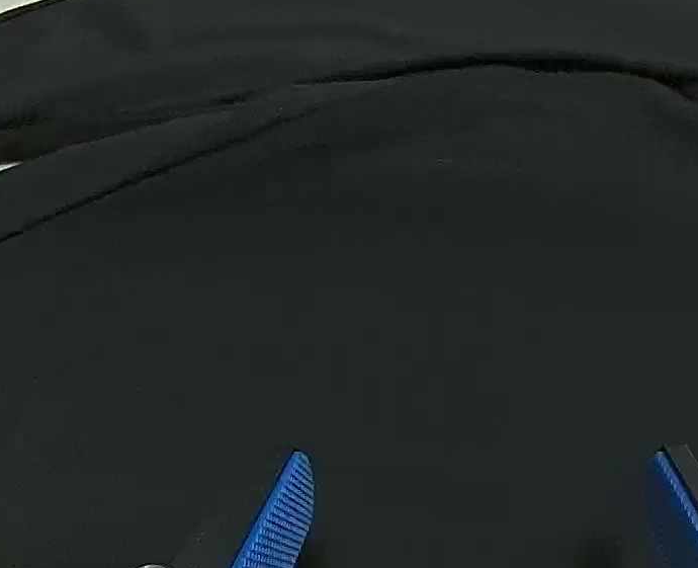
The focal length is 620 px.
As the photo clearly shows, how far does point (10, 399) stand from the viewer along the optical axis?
0.185 metres

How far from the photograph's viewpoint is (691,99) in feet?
0.650

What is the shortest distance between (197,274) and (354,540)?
0.094m

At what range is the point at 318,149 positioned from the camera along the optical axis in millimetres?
212

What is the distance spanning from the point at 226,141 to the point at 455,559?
15.6 cm

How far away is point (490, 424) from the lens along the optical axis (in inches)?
6.07

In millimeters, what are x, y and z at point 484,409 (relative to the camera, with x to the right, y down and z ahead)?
(34, 32, 157)

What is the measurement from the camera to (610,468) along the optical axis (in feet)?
0.465

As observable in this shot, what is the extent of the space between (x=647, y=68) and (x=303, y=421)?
17.7 cm

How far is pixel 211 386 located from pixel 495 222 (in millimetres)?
96

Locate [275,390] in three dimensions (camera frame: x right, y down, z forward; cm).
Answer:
(-2.1, 2.9, 17.1)

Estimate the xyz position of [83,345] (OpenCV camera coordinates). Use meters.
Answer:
(-0.087, 0.019, 0.190)

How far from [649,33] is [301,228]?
161mm

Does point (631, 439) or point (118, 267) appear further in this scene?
point (118, 267)

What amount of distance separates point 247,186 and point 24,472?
0.390 feet

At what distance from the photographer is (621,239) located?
17.3cm

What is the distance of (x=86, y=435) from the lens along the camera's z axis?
17.5 cm

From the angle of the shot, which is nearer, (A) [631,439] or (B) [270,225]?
(A) [631,439]

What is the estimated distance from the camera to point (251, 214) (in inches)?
8.03

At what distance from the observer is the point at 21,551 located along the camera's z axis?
16.2 cm
